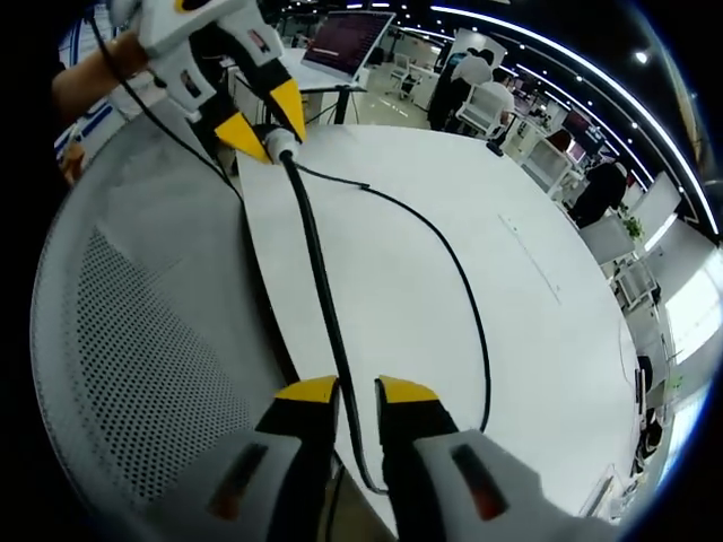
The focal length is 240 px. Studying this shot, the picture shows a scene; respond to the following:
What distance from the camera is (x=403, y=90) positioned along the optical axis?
3.638 m

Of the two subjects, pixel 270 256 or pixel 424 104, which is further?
pixel 424 104

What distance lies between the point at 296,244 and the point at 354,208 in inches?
5.15

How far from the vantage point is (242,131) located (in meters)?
0.119

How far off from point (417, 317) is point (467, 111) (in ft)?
10.300

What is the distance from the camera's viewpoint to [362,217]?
40.4 cm

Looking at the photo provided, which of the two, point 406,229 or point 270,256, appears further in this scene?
point 406,229

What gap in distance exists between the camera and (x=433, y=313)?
331mm

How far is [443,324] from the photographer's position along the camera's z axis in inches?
12.79

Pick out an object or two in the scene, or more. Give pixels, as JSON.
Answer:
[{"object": "black cable", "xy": [321, 277]}]

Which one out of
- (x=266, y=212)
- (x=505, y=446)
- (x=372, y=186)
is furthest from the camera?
(x=372, y=186)

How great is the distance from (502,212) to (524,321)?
325mm

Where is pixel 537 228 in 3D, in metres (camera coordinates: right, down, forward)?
(0.541, -0.140, 0.581)

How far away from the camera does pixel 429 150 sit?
25.45 inches

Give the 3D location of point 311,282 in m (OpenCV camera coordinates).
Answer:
(-0.068, 0.012, 0.313)

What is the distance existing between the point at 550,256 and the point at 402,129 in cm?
62.6

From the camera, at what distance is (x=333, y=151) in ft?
1.672

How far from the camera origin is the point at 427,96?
10.884 feet
